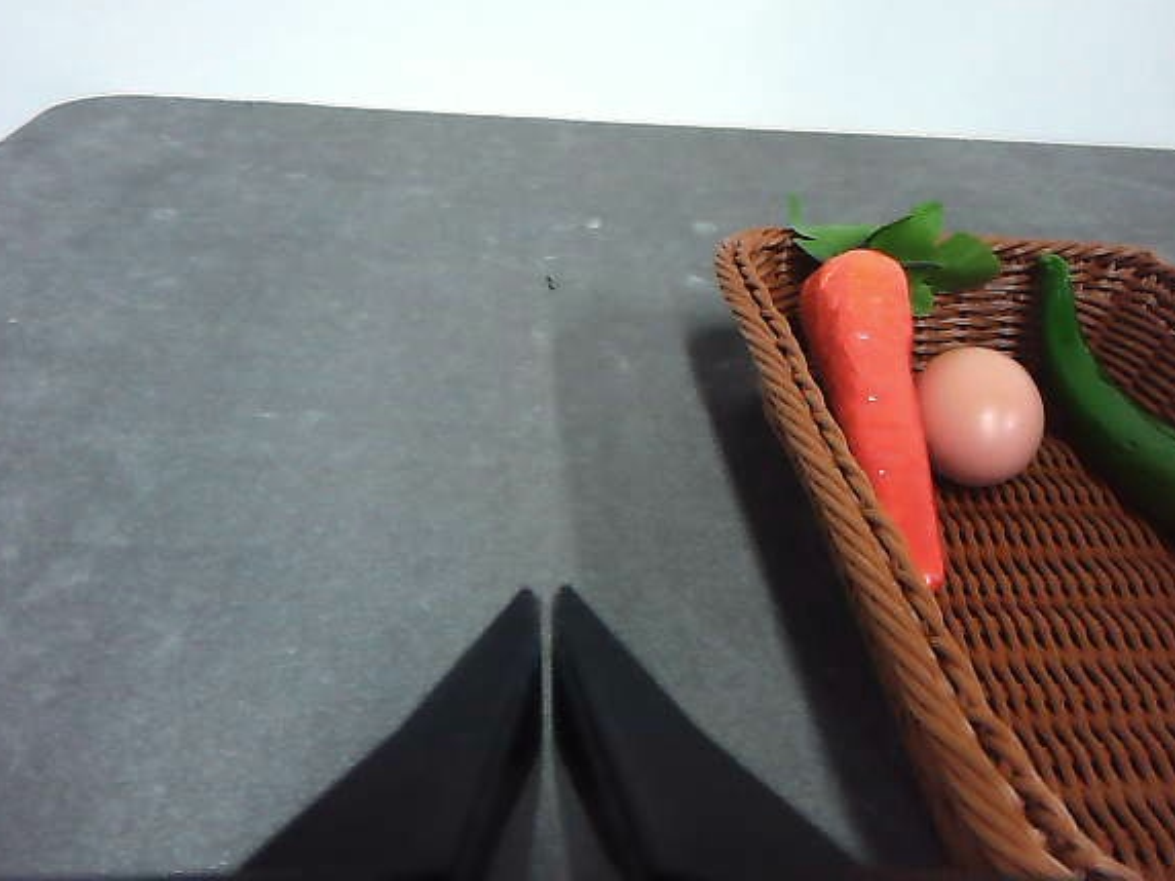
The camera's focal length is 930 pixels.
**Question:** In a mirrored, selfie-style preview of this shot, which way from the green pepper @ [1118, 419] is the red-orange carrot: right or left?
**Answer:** right

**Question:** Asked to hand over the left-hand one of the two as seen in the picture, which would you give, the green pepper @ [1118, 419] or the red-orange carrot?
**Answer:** the red-orange carrot

